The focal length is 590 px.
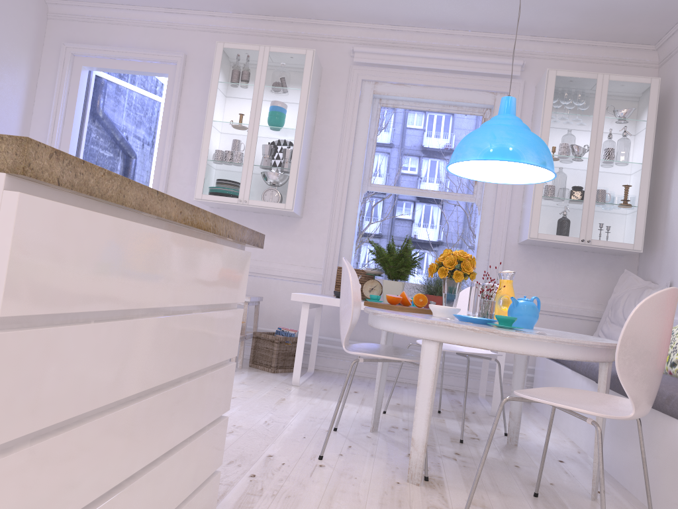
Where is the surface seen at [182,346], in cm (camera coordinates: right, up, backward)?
(-34, -20, -126)

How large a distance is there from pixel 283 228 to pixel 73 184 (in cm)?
422

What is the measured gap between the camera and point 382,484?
220 cm

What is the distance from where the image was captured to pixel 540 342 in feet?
7.08

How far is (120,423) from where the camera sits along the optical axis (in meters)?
1.01

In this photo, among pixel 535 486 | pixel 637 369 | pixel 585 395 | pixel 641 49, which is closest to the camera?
pixel 637 369

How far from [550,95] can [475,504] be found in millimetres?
3321

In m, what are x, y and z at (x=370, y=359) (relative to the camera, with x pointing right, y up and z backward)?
(0.13, -0.45, -2.49)

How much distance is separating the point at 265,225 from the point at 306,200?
0.41m

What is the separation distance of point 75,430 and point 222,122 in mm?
4106

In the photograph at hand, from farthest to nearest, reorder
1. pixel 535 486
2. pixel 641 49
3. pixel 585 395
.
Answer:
pixel 641 49 > pixel 535 486 > pixel 585 395

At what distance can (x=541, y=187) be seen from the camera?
4403mm

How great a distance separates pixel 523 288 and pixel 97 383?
14.0ft

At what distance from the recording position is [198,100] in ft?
17.0

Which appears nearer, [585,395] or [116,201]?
[116,201]

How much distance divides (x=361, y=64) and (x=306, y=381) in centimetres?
270

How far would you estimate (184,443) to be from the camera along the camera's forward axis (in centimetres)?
138

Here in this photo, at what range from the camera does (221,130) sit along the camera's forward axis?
15.5ft

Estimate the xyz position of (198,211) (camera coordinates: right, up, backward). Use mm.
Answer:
(-300, 91, -1252)

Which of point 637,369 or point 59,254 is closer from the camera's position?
point 59,254

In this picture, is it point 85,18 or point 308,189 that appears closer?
point 308,189

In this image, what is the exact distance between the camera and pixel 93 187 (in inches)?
32.9

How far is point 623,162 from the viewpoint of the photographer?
4348 mm
